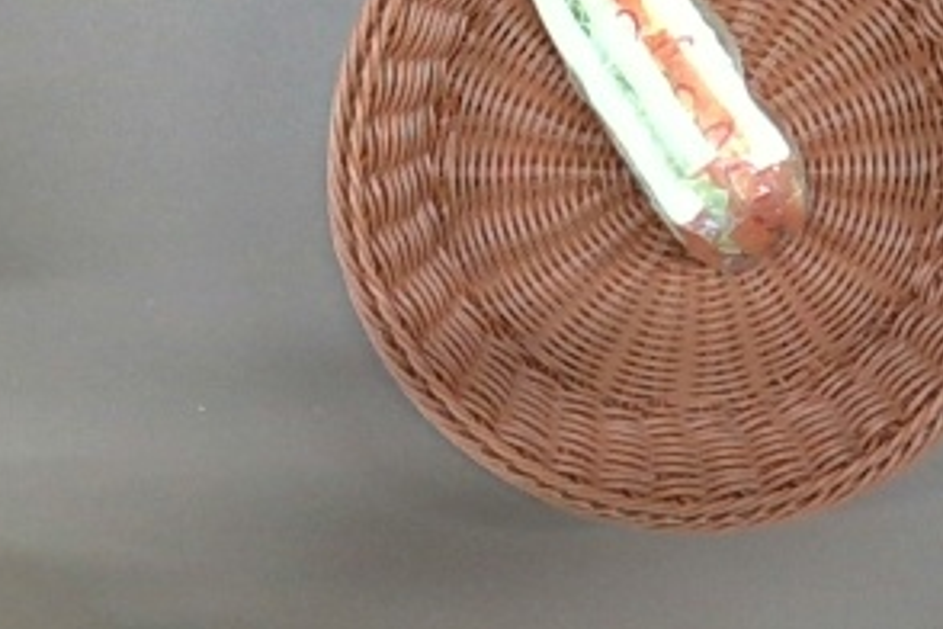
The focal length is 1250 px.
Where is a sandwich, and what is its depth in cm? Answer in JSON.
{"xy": [662, 91], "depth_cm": 43.3}
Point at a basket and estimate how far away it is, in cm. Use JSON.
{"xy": [505, 348], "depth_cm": 54.5}
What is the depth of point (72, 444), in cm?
57.4
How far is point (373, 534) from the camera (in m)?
0.581
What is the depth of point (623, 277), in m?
0.542
